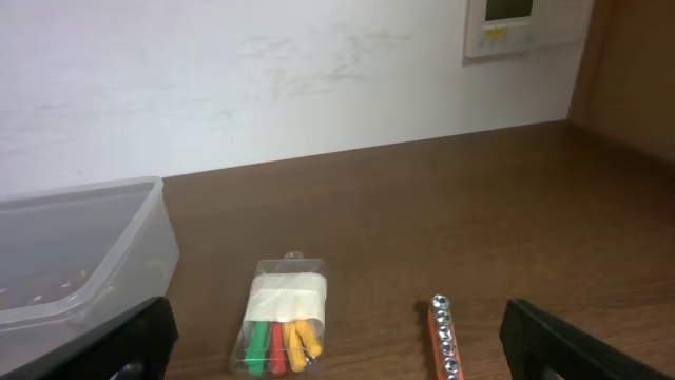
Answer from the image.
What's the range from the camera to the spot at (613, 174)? 48.6 cm
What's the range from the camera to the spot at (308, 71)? 56.3 cm
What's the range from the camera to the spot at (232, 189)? 54.7 cm
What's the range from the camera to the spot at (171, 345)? 9.5 cm
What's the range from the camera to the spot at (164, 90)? 54.2 cm
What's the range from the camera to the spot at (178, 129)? 57.4 cm
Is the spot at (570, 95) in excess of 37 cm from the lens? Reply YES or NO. YES
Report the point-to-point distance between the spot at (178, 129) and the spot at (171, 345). 54.6 cm
